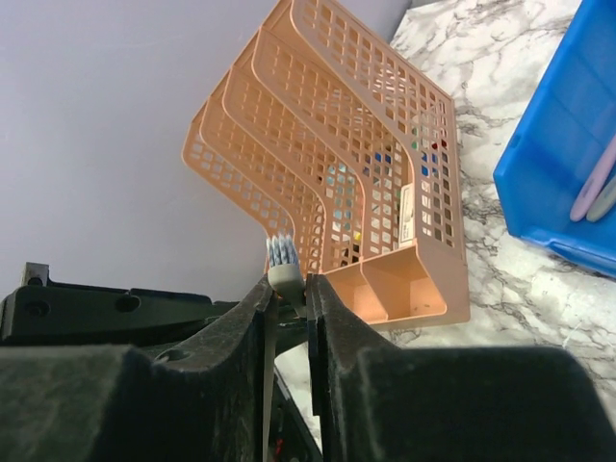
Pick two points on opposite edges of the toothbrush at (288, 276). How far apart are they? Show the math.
Actual size ≈ 1.1 cm
Edges: (268, 282), (300, 273)
Size in pixels = √((300 - 268)² + (282 - 273)²) = 33 px
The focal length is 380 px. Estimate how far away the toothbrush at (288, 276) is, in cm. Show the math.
Distance = focal length × actual size / size in pixels = 380 × 1.1 / 33 = 12.7 cm
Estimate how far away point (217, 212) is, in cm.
75.0
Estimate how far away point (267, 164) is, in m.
0.61
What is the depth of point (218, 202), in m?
0.74
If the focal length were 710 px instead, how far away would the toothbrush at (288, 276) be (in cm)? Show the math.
Distance = focal length × actual size / size in pixels = 710 × 1.1 / 33 = 23.7 cm
